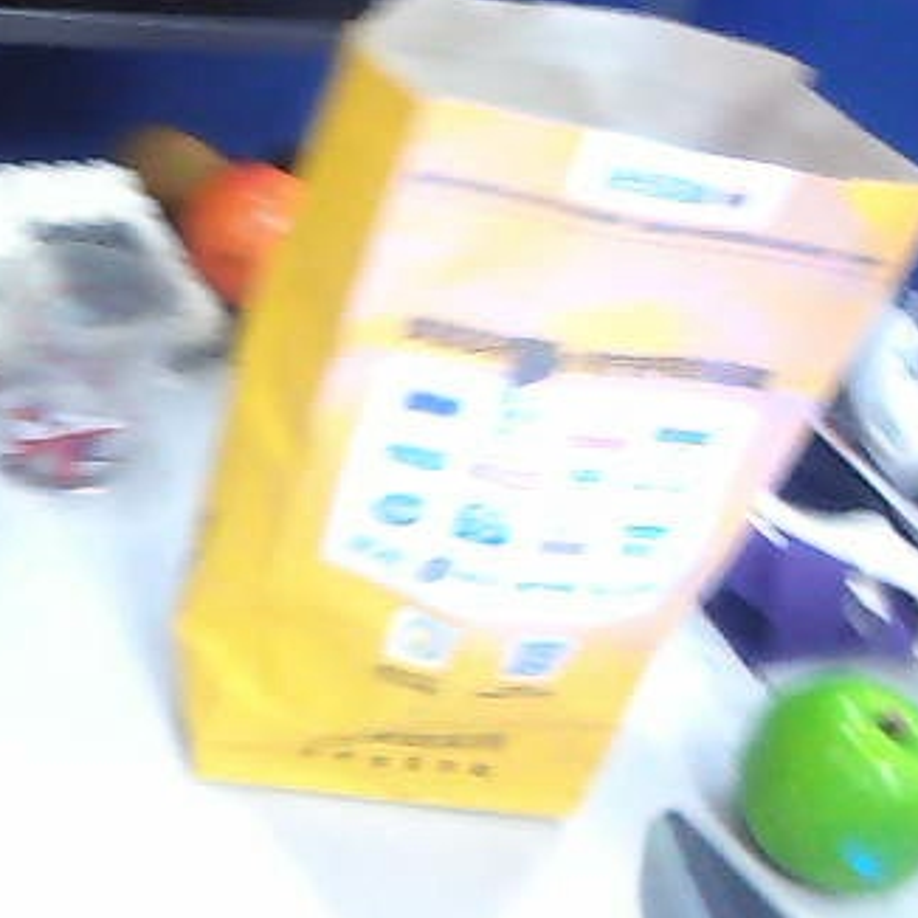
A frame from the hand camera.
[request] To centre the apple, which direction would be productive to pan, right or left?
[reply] Right
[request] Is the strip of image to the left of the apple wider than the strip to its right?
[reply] Yes
